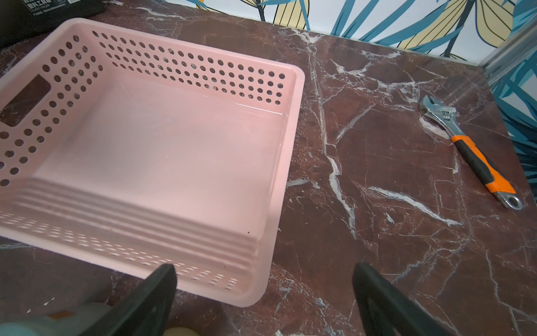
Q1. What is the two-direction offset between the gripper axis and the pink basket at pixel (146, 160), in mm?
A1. 172mm left; 27mm down

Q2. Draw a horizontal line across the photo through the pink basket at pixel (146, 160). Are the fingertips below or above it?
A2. below

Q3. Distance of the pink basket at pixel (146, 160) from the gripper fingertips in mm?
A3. about 252mm

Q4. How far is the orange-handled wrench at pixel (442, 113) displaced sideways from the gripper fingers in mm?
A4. 312mm right

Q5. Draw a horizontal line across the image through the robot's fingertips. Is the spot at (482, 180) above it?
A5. yes

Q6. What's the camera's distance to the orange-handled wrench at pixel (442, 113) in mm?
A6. about 330mm

